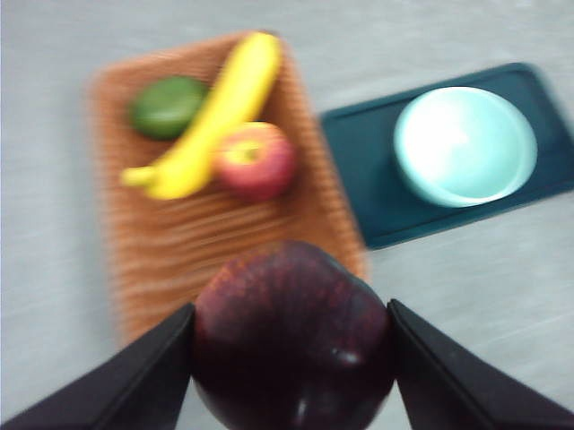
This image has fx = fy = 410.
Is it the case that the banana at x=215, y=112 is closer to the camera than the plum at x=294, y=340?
No

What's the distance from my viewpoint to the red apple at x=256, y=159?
About 0.349m

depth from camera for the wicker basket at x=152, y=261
About 0.366m

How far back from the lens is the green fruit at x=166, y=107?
About 0.386m

